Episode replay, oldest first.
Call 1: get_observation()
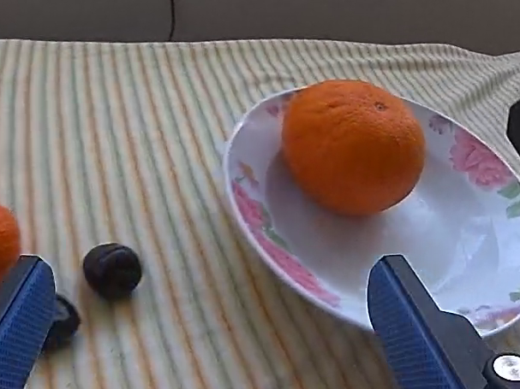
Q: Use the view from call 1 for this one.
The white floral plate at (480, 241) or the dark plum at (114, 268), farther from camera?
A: the white floral plate
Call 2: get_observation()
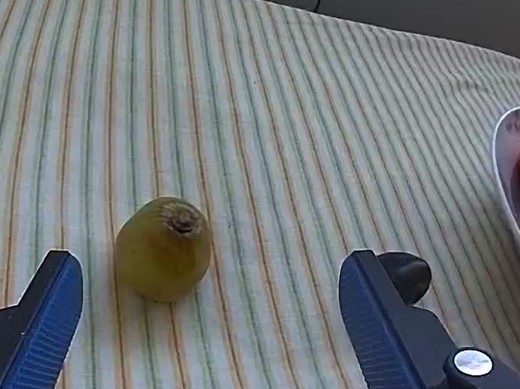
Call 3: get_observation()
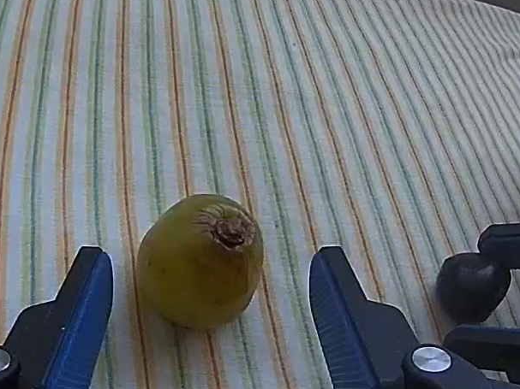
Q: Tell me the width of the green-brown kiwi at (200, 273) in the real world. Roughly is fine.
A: ~3 cm
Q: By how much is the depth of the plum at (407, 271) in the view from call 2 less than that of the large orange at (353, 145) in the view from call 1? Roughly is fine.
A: 5 cm
